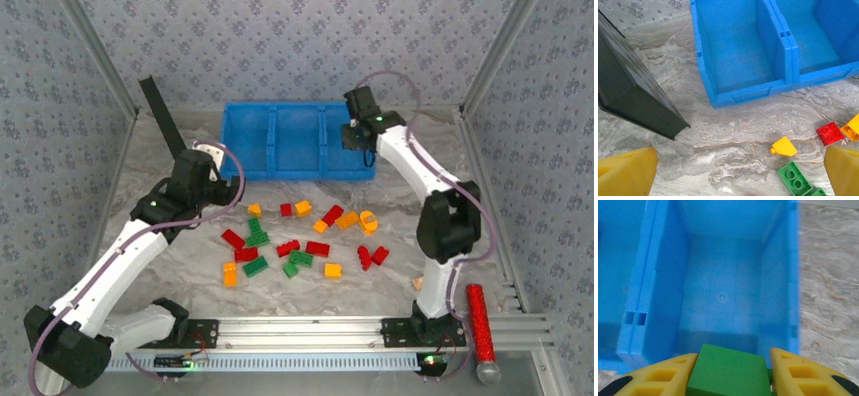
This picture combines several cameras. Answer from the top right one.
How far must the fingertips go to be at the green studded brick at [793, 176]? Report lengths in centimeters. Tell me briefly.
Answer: About 22.4 centimetres straight-line.
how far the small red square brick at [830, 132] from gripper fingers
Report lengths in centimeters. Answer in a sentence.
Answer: It's 26.0 centimetres.
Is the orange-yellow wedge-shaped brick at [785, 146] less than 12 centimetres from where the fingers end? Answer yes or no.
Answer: No
